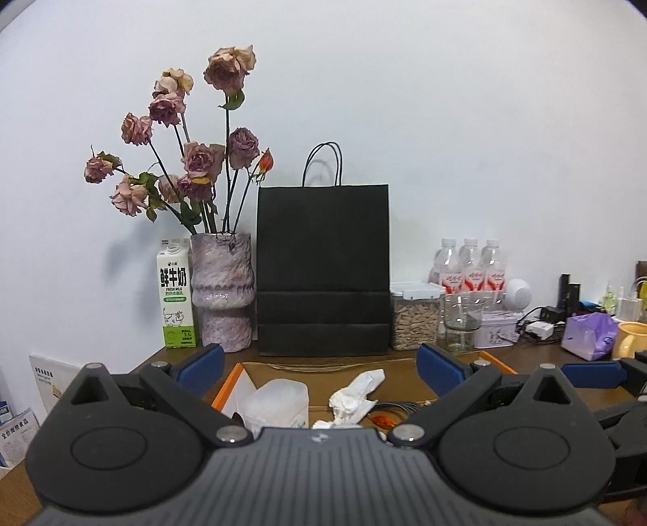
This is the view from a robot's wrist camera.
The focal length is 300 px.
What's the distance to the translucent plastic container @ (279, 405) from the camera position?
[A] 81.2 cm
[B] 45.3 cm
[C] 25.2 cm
C

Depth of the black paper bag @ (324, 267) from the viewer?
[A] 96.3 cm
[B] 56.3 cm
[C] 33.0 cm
B

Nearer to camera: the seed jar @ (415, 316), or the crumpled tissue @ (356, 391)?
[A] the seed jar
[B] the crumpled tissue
B

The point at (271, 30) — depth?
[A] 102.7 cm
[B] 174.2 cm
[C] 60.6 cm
C

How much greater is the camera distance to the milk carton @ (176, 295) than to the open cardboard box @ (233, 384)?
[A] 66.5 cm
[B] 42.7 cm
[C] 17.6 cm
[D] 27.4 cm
D

